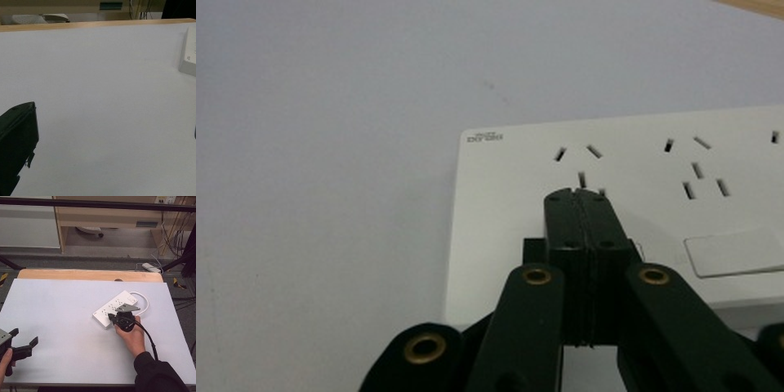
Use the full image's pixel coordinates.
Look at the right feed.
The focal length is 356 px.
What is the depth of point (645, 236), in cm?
11.8
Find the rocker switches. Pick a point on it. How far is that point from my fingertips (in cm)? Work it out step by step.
Where the fingertips would meet: pixel (569, 216), depth ≈ 11.2 cm
Rocker switches: pixel (735, 252), depth ≈ 11.2 cm
Ahead = object depth - fingertip depth = 11.2 - 11.2 = 0.0 cm
Right of the fingertips ≈ 5.3 cm
Down from the fingertips ≈ 1.1 cm
Total distance = √(ahead² + right² + down²) = √(0.0² + 5.3² + 1.1²) = 5.4 cm
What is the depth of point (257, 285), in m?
0.14
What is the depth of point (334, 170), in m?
0.17
